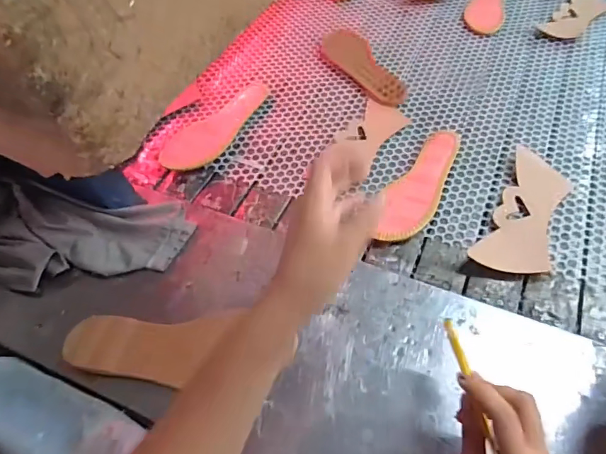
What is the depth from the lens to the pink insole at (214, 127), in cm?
71.5
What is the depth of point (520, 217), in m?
0.579
